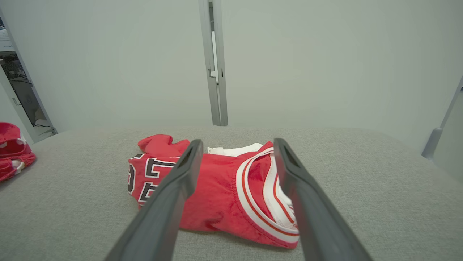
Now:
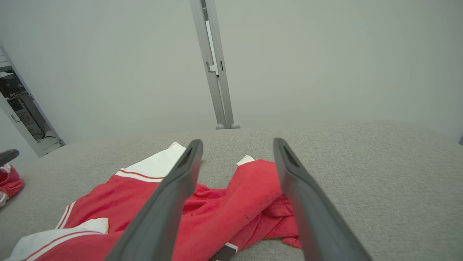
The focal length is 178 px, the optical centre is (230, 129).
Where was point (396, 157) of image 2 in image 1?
[358, 152]
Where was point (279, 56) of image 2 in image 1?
[272, 69]
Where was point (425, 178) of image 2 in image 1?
[377, 166]
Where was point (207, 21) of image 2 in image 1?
[213, 32]
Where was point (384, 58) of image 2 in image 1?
[359, 80]
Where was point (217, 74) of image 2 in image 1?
[217, 82]
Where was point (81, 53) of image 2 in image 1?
[91, 47]
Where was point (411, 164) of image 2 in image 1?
[368, 156]
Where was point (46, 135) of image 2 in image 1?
[36, 124]
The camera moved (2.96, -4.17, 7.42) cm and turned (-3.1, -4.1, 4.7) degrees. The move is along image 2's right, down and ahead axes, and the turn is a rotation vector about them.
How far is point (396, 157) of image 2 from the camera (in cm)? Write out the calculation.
In image 1: (358, 152)
Lens distortion: too large to triangulate
Estimated depth ≈ 28.6 cm
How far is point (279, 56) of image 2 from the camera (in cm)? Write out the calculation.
In image 1: (272, 69)
Lens distortion: small
Corrected for the turn = (272, 69) rotated by (3.1, 4.1, -4.7) degrees = (281, 53)
Parallax in y = 53 − 56 = -3 px, too small to triangulate
Estimated depth ≈ 62.7 cm
